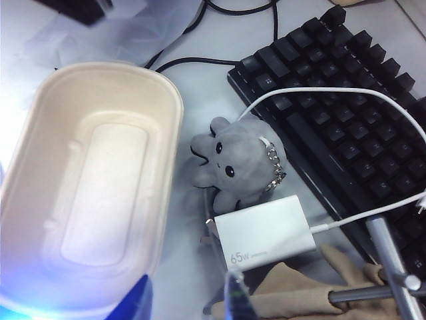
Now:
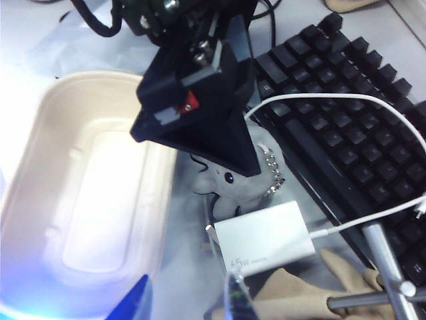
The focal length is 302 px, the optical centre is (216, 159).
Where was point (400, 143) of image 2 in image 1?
[402, 138]
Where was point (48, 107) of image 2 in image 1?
[47, 98]
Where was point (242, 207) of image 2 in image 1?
[243, 201]
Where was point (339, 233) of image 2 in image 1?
[340, 227]
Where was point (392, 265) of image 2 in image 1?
[395, 259]
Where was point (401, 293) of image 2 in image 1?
[405, 286]
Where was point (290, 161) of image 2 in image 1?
[291, 155]
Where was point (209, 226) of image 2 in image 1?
[209, 220]
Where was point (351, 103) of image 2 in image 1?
[354, 98]
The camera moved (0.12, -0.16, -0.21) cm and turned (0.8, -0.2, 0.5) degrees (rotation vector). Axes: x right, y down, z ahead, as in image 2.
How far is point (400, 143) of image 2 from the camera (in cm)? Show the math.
Match in image 1: (402, 138)
Lens distortion: small
With the camera's turn undone = (402, 138) rotated by (-0.8, 0.2, -0.5) degrees = (403, 141)
Disparity in x = 403 − 400 = 3 px, too small to triangulate
Depth by eye ≈ 26.3 cm
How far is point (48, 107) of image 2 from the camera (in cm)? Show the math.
Match in image 1: (47, 98)
Lens distortion: small
With the camera's turn undone = (47, 98) rotated by (-0.8, 0.2, -0.5) degrees = (48, 104)
Disparity in y = 104 − 107 = -3 px, too small to triangulate
Depth by eye ≈ 24.7 cm
